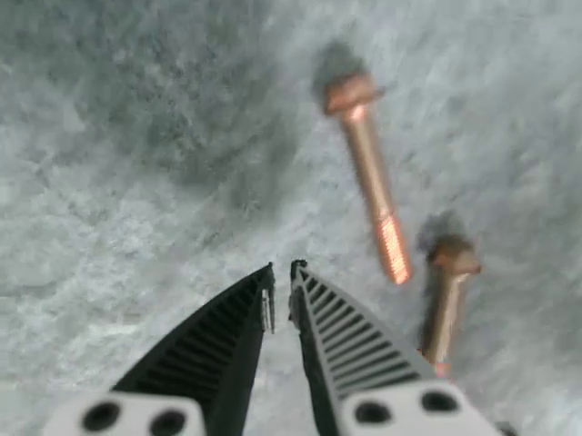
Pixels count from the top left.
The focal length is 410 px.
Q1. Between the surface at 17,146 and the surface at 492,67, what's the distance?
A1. 16.1 cm

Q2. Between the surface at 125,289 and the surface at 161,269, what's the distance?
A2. 1.4 cm

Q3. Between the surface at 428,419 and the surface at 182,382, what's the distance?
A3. 4.8 cm

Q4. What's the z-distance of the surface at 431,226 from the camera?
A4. 15.6 cm

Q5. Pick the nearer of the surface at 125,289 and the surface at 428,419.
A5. the surface at 428,419

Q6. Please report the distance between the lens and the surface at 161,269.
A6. 14.1 cm

